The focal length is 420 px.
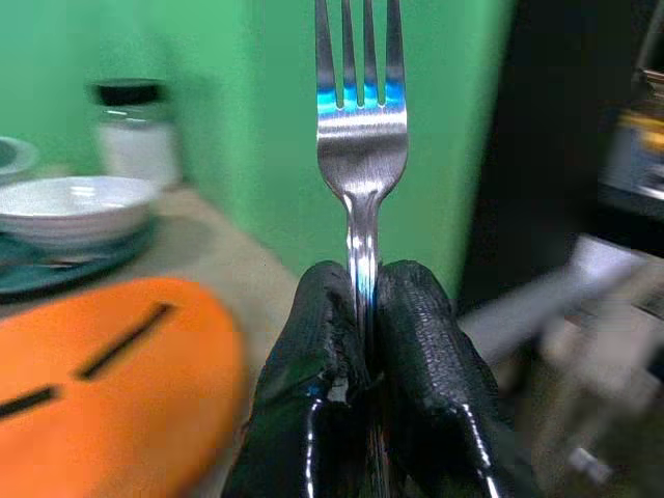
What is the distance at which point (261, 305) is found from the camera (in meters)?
0.344

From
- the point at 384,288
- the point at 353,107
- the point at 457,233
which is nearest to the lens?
the point at 384,288

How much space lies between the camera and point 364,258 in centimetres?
9.9

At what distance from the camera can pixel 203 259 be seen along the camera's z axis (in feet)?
1.352

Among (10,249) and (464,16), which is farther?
(10,249)

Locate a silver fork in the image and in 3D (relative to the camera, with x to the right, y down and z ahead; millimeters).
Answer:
(361, 123), at (8, -32, 111)

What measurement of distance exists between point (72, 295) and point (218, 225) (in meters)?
0.169

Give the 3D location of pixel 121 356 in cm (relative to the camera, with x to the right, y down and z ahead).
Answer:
(-14.3, 7.6, 28.5)

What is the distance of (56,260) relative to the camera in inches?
14.48

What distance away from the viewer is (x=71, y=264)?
36.4 cm

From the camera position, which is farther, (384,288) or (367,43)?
(367,43)

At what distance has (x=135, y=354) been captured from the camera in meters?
0.285

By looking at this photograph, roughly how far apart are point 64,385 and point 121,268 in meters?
0.145

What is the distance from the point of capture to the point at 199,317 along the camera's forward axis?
0.313 m

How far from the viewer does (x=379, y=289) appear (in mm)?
85

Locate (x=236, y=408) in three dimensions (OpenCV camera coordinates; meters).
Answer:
(-0.056, 0.094, 0.243)

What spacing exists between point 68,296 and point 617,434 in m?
1.058

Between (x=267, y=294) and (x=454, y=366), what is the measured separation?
30.8 cm
